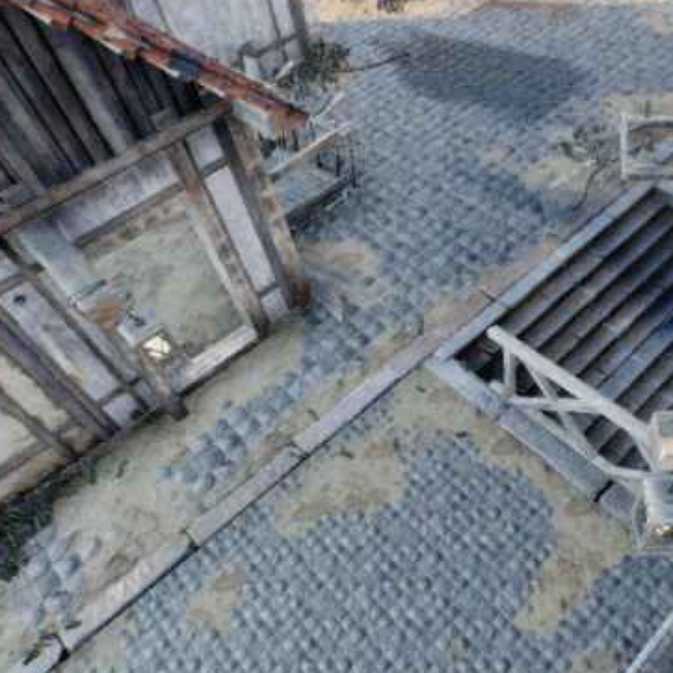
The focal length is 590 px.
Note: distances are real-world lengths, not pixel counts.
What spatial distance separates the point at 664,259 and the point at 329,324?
4928mm

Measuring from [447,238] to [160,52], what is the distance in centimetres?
493

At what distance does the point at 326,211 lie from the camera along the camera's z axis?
30.7ft

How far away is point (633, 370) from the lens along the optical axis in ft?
25.2

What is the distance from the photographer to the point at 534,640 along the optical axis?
498cm

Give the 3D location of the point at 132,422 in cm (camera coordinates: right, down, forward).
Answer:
(-234, 104, 743)

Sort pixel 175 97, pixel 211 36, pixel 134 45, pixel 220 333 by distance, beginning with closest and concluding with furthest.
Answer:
pixel 134 45, pixel 175 97, pixel 220 333, pixel 211 36

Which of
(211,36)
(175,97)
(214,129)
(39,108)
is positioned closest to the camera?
(39,108)

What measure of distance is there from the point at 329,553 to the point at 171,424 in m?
2.65

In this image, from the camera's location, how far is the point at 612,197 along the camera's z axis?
829 cm

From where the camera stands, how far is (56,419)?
22.3 ft

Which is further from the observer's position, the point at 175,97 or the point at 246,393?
the point at 246,393

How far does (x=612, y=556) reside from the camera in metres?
5.25

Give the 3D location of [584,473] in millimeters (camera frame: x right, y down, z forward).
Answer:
(2599, 1427, 5823)

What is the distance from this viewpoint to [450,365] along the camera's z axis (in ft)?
23.3

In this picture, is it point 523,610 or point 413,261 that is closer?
point 523,610

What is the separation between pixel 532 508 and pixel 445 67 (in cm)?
910

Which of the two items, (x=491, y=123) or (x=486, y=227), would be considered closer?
(x=486, y=227)

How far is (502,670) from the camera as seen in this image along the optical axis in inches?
193

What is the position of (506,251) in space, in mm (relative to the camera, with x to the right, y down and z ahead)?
(2413, -1177, 8133)

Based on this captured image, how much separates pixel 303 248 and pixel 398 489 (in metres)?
4.21

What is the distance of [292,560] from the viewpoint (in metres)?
6.01

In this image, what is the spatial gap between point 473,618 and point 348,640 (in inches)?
46.0
